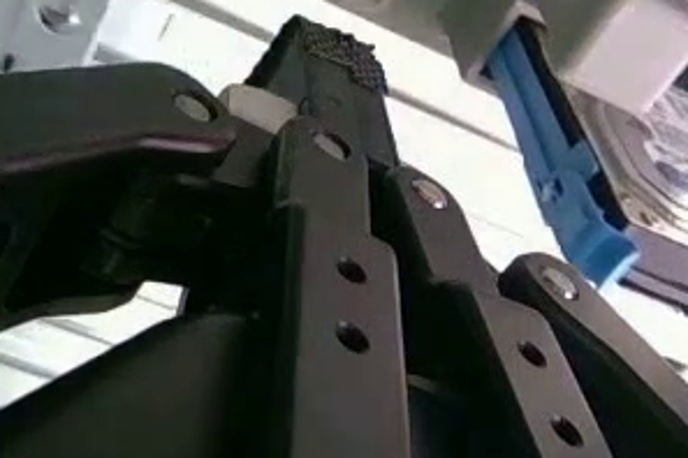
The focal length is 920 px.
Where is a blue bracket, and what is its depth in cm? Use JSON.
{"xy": [601, 250], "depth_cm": 23.8}
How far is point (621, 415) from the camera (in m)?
0.102
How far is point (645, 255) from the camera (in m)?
0.242
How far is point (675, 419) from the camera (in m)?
0.099
